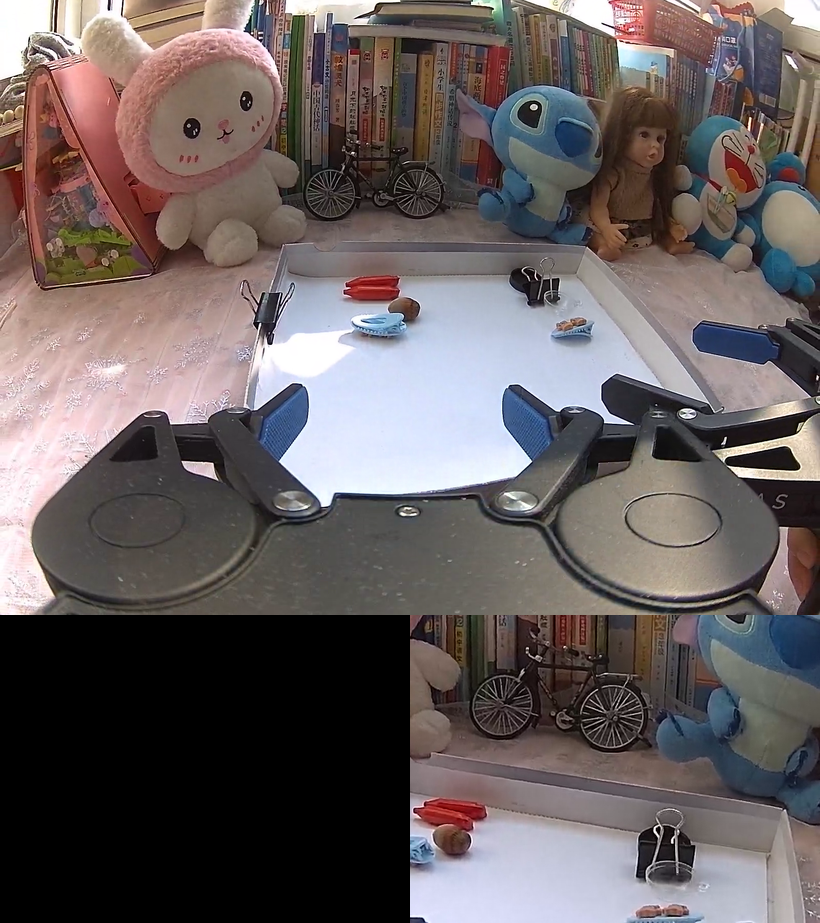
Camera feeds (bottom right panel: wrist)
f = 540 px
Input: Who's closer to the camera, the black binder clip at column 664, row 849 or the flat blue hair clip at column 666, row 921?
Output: the flat blue hair clip
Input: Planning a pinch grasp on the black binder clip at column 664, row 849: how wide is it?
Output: 3.3 centimetres
